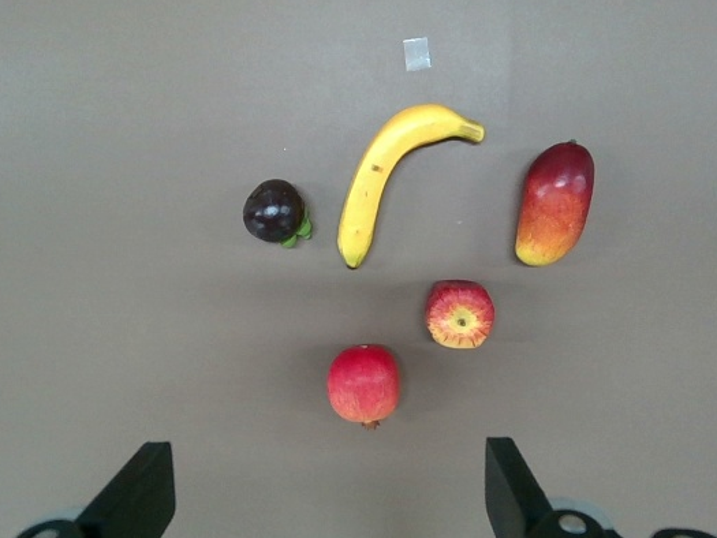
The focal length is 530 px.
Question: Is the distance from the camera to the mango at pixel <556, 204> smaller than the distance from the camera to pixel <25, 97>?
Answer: yep

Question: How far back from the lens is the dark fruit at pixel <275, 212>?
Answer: 50.4cm

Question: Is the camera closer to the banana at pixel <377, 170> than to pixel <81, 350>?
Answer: yep

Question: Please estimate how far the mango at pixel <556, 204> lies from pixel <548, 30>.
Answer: 17.2cm

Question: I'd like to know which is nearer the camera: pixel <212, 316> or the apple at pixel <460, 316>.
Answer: the apple at pixel <460, 316>

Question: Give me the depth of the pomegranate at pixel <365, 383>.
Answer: 52.7cm

